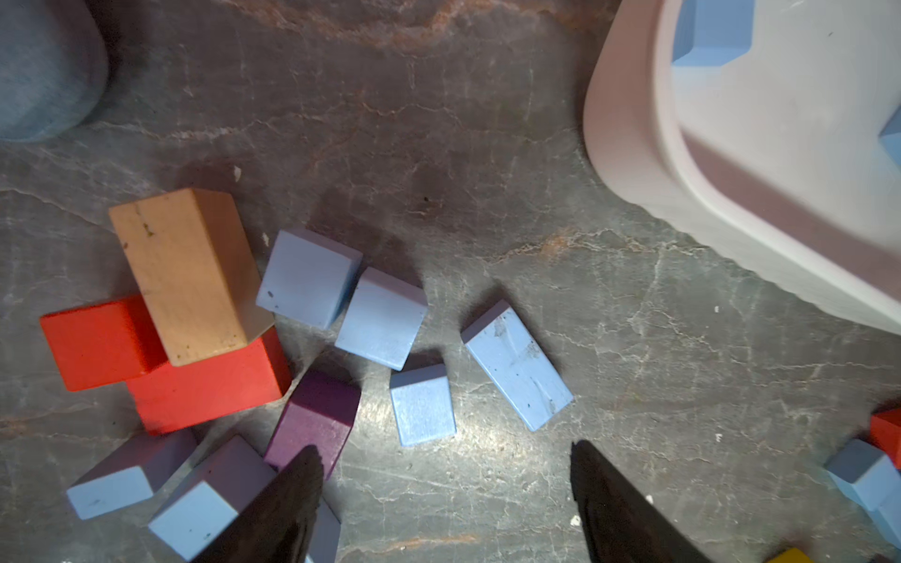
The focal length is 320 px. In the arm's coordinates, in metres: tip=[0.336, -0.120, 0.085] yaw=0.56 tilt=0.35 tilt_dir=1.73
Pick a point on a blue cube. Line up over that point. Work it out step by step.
Blue cube: at (499, 341)
Going straight down, the gripper lands at: (429, 366)
Offset right in the picture ~ 0.034 m
Offset up in the picture ~ 0.013 m
Picture right, in the arm's axes = (cos(yaw), sin(yaw)) = (cos(0.56), sin(0.56)) = (0.847, 0.531)
Picture up, in the arm's axes = (-sin(yaw), cos(yaw)) = (-0.531, 0.847)
Move = offset right * picture right + offset up * picture up = 0.034 * (0.847, 0.531) + 0.013 * (-0.531, 0.847) = (0.022, 0.029) m
Goal = tip + move = (0.336, -0.120) + (0.022, 0.029) = (0.358, -0.091) m
Distance to move = sqrt(0.022**2 + 0.029**2) = 0.036 m
Lined up before the move (within 0.02 m)? 0.036 >= 0.02, so no
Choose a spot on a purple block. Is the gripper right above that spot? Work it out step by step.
Purple block: at (320, 409)
Going straight down, the gripper lands at: (429, 366)
Offset right in the picture ~ -0.049 m
Offset up in the picture ~ -0.008 m
Picture right, in the arm's axes = (cos(yaw), sin(yaw)) = (cos(0.56), sin(0.56)) = (0.847, 0.531)
Picture up, in the arm's axes = (-sin(yaw), cos(yaw)) = (-0.531, 0.847)
Move = offset right * picture right + offset up * picture up = -0.049 * (0.847, 0.531) + (-0.008) * (-0.531, 0.847) = (-0.037, -0.033) m
Goal = tip + move = (0.336, -0.120) + (-0.037, -0.033) = (0.299, -0.153) m
Distance to move = sqrt((-0.037)**2 + (-0.033)**2) = 0.050 m
Lined up (within 0.02 m)? 0.050 >= 0.02, so no
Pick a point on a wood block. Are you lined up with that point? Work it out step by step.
Wood block: at (179, 231)
Going straight down, the gripper lands at: (429, 366)
Offset right in the picture ~ -0.092 m
Offset up in the picture ~ 0.064 m
Picture right, in the arm's axes = (cos(yaw), sin(yaw)) = (cos(0.56), sin(0.56)) = (0.847, 0.531)
Picture up, in the arm's axes = (-sin(yaw), cos(yaw)) = (-0.531, 0.847)
Move = offset right * picture right + offset up * picture up = -0.092 * (0.847, 0.531) + 0.064 * (-0.531, 0.847) = (-0.112, 0.005) m
Goal = tip + move = (0.336, -0.120) + (-0.112, 0.005) = (0.224, -0.115) m
Distance to move = sqrt((-0.112)**2 + 0.005**2) = 0.112 m
Lined up (within 0.02 m)? 0.112 >= 0.02, so no
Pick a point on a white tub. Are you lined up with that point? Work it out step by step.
White tub: at (743, 149)
Going straight down, the gripper lands at: (429, 366)
Offset right in the picture ~ 0.169 m
Offset up in the picture ~ 0.103 m
Picture right, in the arm's axes = (cos(yaw), sin(yaw)) = (cos(0.56), sin(0.56)) = (0.847, 0.531)
Picture up, in the arm's axes = (-sin(yaw), cos(yaw)) = (-0.531, 0.847)
Move = offset right * picture right + offset up * picture up = 0.169 * (0.847, 0.531) + 0.103 * (-0.531, 0.847) = (0.088, 0.177) m
Goal = tip + move = (0.336, -0.120) + (0.088, 0.177) = (0.424, 0.057) m
Distance to move = sqrt(0.088**2 + 0.177**2) = 0.198 m
Lined up (within 0.02 m)? 0.198 >= 0.02, so no
